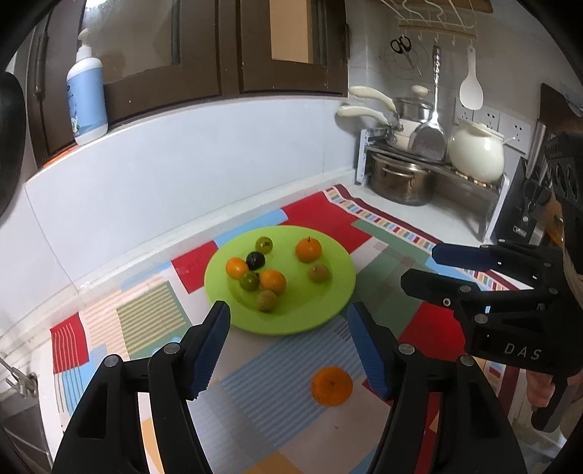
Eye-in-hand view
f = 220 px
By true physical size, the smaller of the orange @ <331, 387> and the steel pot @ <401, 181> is the orange.
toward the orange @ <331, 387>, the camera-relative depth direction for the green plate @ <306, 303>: closer
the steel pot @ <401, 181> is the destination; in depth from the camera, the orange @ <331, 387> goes farther
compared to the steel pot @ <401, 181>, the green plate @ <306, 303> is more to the left in this shot.
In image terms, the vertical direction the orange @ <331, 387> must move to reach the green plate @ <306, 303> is up.
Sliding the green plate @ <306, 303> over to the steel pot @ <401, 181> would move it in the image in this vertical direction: up.
